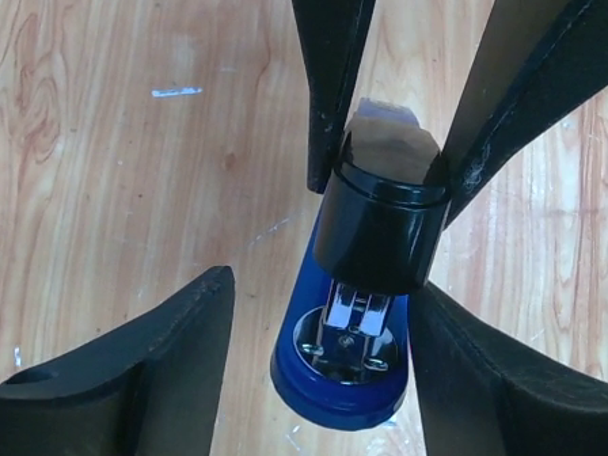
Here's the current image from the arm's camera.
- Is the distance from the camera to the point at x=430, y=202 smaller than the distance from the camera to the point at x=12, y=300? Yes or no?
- Yes.
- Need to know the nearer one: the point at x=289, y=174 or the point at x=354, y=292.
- The point at x=354, y=292.
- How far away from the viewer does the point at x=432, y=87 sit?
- Approx. 29.1cm.
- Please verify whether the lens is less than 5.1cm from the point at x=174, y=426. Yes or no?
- No.
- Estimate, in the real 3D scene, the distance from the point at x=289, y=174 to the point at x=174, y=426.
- Approx. 19.6cm.
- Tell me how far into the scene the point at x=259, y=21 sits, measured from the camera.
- Approx. 29.2cm.
